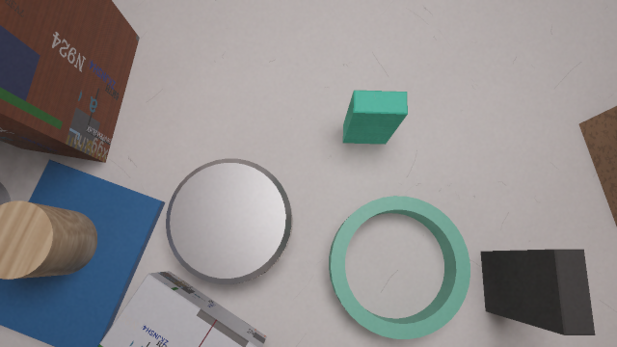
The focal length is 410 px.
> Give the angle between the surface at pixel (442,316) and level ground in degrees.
Approximately 1 deg
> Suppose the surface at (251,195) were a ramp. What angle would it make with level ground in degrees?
Approximately 0 deg
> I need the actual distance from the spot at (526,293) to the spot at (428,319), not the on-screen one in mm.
Approximately 64 mm
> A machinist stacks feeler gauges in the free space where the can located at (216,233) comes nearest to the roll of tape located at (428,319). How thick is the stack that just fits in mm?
Approximately 30 mm
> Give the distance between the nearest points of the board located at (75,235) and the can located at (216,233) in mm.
Approximately 13 mm
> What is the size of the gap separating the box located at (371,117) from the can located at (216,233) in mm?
Approximately 59 mm
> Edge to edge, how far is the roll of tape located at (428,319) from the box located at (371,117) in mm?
Approximately 44 mm
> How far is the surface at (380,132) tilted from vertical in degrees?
Approximately 0 deg
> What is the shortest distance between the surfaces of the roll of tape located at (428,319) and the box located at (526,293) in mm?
Approximately 18 mm
